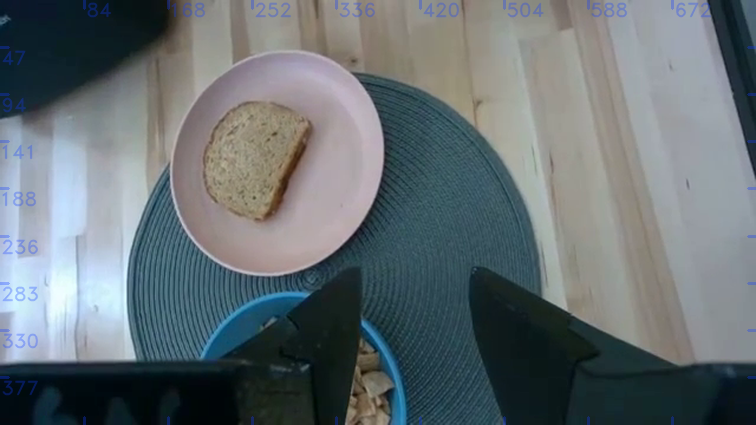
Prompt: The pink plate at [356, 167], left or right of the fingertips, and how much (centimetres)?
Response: left by 3 cm

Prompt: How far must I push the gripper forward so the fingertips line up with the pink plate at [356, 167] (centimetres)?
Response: about 23 cm

